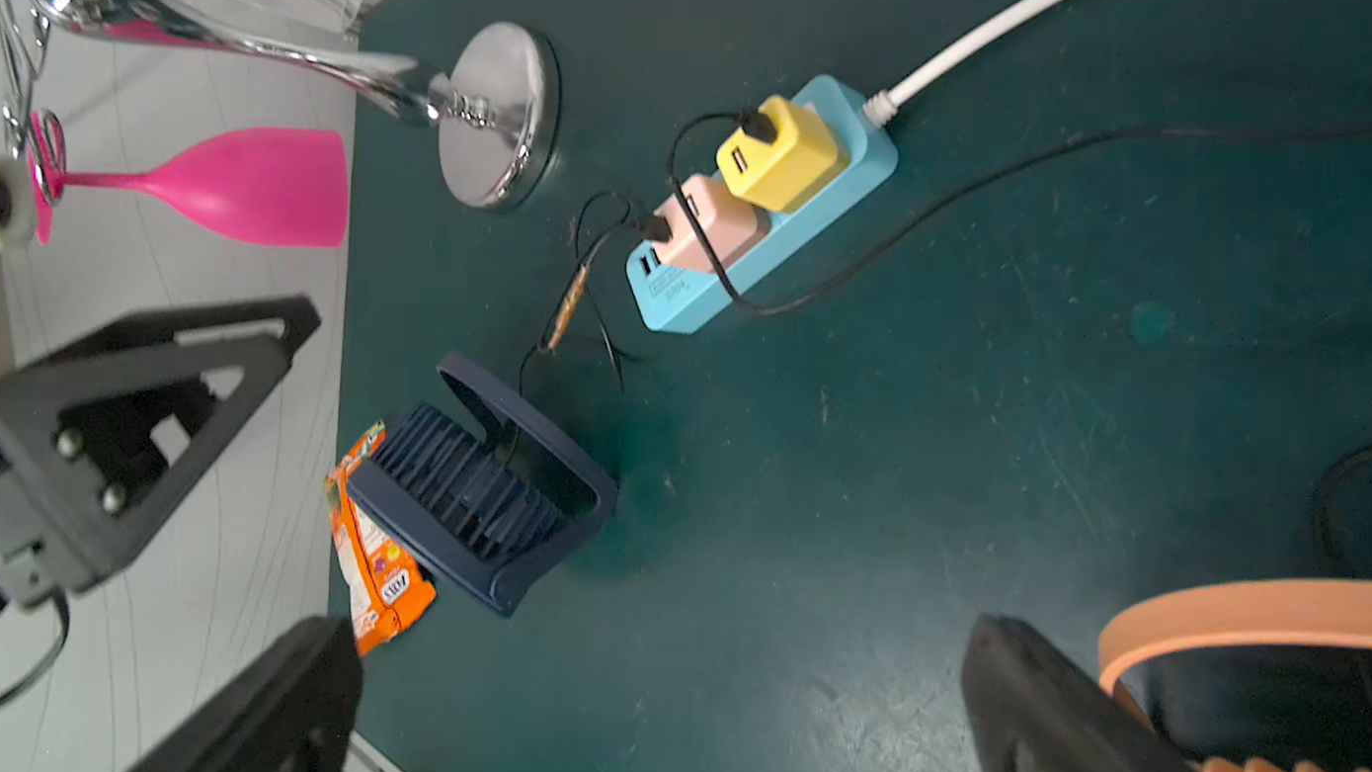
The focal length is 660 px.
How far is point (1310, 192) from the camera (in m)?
0.222
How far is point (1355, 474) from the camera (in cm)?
20.7
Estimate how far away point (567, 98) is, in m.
0.502
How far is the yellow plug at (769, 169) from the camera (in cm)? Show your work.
Real size: about 4.6 cm
Edge pixels: (741, 198), (820, 119)
Size in pixels = sqrt((820 - 741)^2 + (198 - 119)^2) = 112 px
Depth = focal length * real size / size in pixels = 660 * 4.6 / 112 = 27.1 cm
